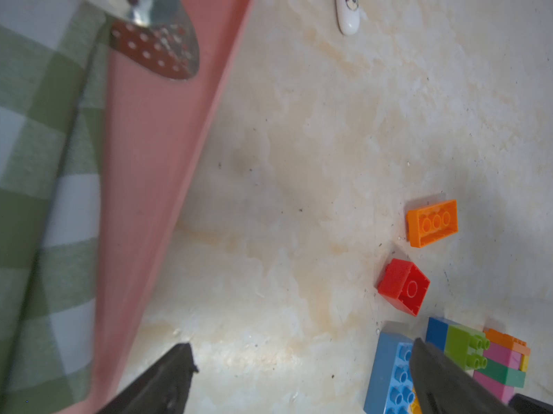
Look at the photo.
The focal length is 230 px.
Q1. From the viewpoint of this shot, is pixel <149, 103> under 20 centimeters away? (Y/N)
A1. Y

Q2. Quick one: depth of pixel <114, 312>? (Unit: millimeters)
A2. 112 millimeters

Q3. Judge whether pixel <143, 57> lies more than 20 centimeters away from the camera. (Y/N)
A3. N

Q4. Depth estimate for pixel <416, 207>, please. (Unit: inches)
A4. 8.2 inches

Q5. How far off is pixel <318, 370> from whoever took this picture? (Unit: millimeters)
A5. 162 millimeters

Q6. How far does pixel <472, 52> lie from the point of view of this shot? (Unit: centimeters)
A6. 24.7 centimeters

